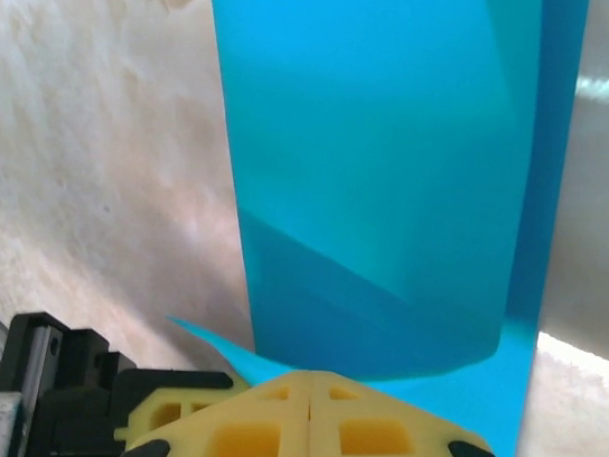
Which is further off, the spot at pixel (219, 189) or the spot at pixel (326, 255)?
Of the pair the spot at pixel (219, 189) and the spot at pixel (326, 255), the one farther out is the spot at pixel (219, 189).
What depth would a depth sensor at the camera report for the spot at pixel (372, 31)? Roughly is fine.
In this image, the depth of the spot at pixel (372, 31) is roughly 106mm.
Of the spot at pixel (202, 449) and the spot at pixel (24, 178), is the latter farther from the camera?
Yes
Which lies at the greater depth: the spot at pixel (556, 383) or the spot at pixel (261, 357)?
Comparing the spot at pixel (556, 383) with the spot at pixel (261, 357), the object at greater depth is the spot at pixel (261, 357).
